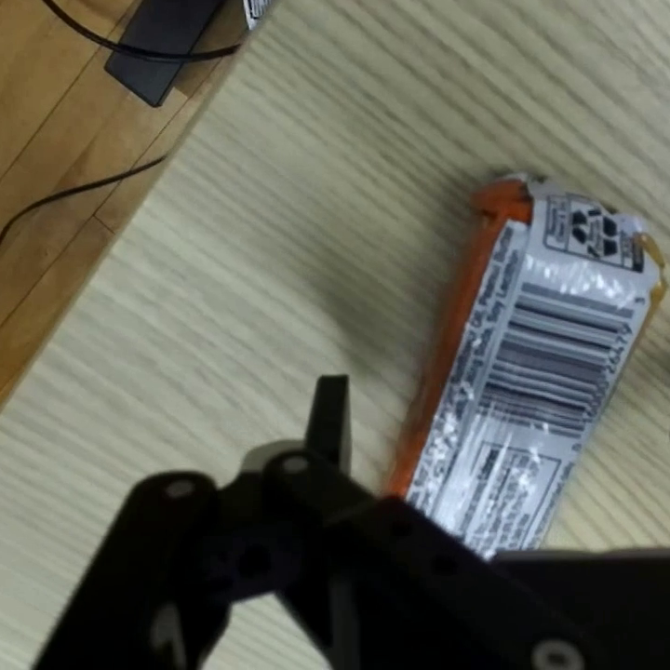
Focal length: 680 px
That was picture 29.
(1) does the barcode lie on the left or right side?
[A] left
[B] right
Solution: B
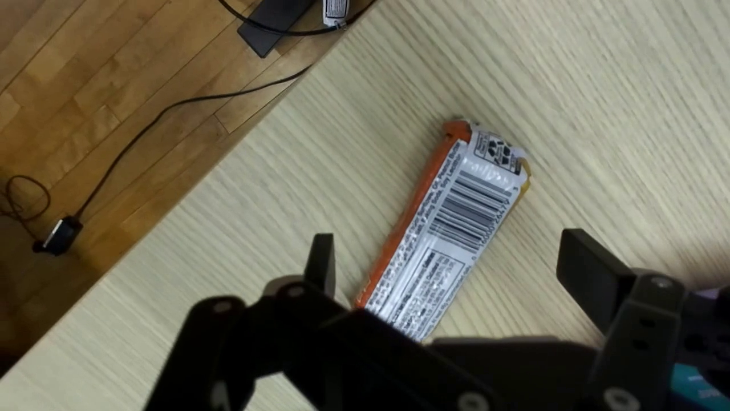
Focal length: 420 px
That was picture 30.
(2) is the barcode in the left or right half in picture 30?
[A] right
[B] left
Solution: A
